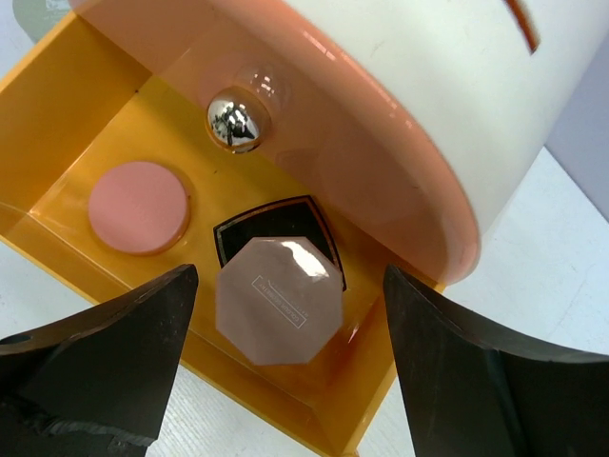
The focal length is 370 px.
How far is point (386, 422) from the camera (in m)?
0.321
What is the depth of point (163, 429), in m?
0.300
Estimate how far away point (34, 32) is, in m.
0.315
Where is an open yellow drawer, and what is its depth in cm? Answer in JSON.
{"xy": [57, 125], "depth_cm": 20.0}
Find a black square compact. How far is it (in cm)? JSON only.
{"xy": [274, 229], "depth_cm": 21.8}
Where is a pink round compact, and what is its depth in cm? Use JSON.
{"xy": [139, 206], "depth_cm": 21.2}
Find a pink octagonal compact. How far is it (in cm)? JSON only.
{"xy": [278, 301], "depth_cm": 18.4}
